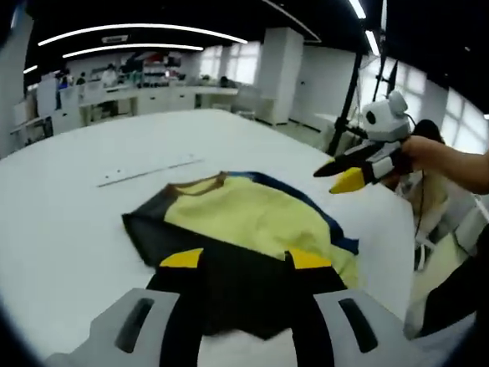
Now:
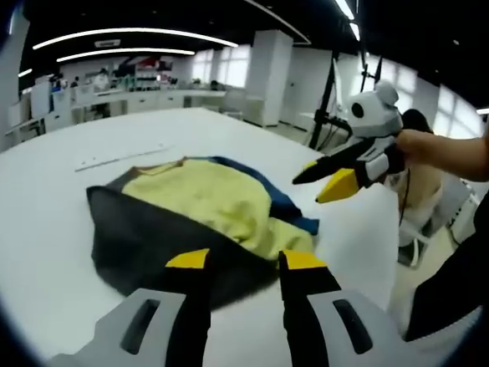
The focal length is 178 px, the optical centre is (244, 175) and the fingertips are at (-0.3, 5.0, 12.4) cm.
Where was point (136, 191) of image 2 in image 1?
[182, 218]
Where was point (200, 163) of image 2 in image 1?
[241, 182]
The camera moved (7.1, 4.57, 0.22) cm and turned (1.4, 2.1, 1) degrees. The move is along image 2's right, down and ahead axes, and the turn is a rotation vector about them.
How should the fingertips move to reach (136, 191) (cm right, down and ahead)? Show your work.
Match in image 1: (182, 218)
Lens distortion: too large to triangulate
Depth ~ 24.9 cm
Right of the camera ~ -17.5 cm
Down from the camera ~ 2.6 cm
From the fingertips = (right, down, depth) - fingertips = (-17.5, 2.6, 24.9) - (-0.3, 5.0, 12.4) = (-17.2, -2.4, 12.5) cm
Between the fingers? no
